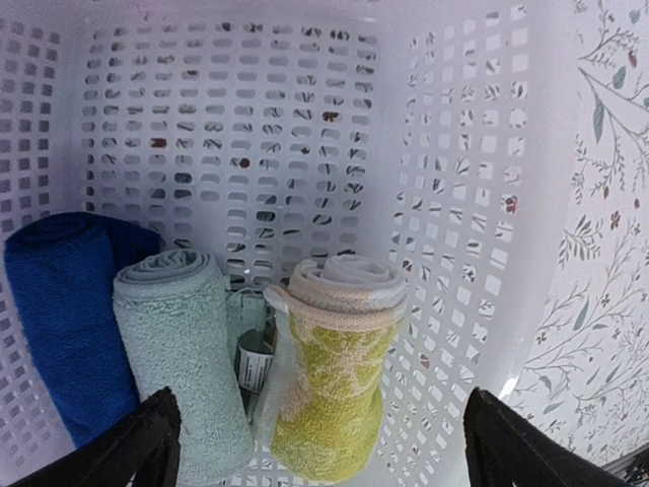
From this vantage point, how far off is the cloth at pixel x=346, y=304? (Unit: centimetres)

The cloth at pixel x=346, y=304 sits about 14.7 centimetres away.

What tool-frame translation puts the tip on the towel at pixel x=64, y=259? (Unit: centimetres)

It's 11.7 centimetres left, 2.4 centimetres up and 4.8 centimetres forward.

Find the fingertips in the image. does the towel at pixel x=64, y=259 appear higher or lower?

The towel at pixel x=64, y=259 is higher in the image.

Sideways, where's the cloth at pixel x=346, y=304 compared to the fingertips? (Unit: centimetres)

It's 1.0 centimetres right.

